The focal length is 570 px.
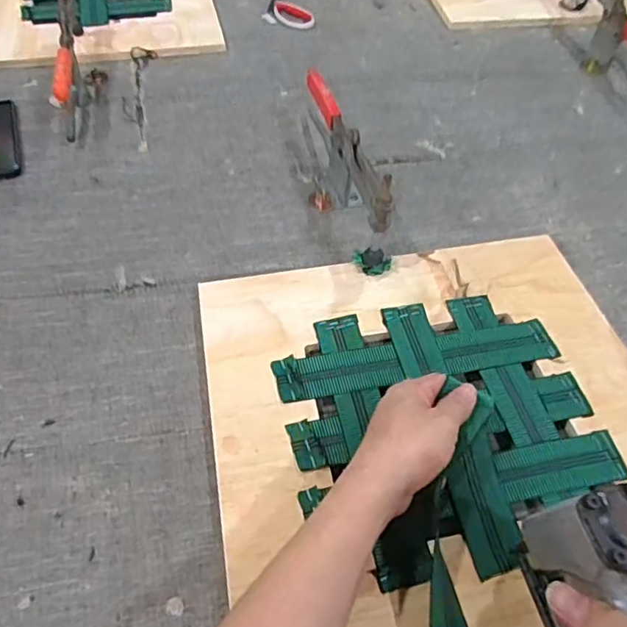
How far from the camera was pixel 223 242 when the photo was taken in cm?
67.0

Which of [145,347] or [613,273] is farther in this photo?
[613,273]

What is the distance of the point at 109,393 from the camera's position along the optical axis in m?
0.55

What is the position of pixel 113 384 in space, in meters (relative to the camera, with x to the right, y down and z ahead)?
(-0.195, 0.070, 0.554)

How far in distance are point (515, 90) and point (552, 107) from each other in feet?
0.20

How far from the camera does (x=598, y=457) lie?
1.743 feet

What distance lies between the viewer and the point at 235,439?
0.52 m

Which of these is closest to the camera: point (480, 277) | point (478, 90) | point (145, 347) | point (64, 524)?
point (64, 524)

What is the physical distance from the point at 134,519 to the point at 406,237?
43.1 cm

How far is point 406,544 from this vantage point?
0.47 m

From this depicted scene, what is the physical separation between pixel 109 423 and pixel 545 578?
38.5cm

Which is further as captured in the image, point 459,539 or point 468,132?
point 468,132

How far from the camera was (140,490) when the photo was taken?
1.642 feet

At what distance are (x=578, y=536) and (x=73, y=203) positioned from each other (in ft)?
2.06

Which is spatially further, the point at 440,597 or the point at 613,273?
the point at 613,273

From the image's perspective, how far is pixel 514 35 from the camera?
967mm

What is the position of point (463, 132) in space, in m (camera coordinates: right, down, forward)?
(0.211, -0.256, 0.817)

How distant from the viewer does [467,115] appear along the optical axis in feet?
2.75

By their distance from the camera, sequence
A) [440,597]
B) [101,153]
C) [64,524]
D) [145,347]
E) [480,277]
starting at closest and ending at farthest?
[440,597], [64,524], [145,347], [480,277], [101,153]

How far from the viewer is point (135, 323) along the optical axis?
1.960 feet

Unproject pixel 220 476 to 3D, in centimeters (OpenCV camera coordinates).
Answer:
(-8.1, 14.1, 49.8)

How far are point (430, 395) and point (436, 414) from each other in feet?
0.12

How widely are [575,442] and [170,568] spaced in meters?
0.37
